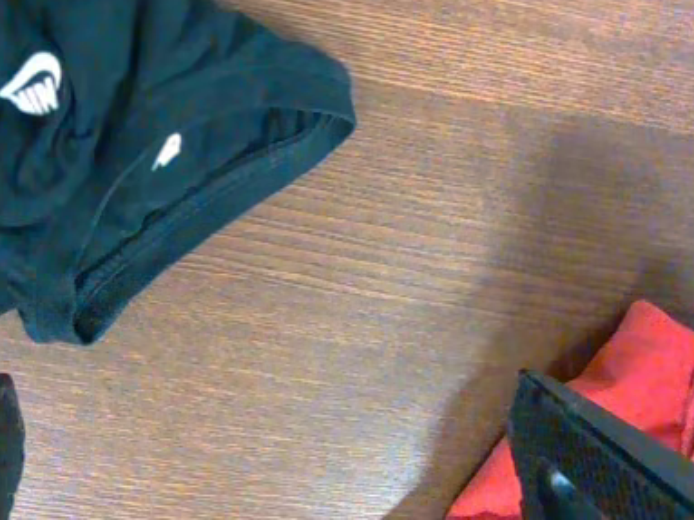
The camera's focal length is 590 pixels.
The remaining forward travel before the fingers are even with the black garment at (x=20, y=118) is 7.0 in.
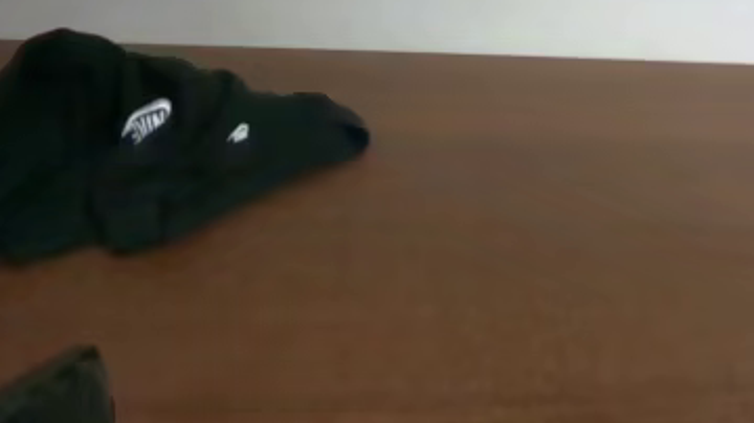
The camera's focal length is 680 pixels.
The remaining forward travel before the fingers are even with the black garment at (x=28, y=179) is 10.4 in.
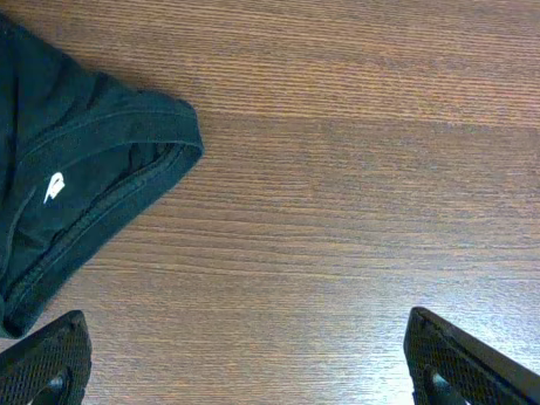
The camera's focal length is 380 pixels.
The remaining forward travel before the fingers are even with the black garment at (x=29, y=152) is 4.9 in.
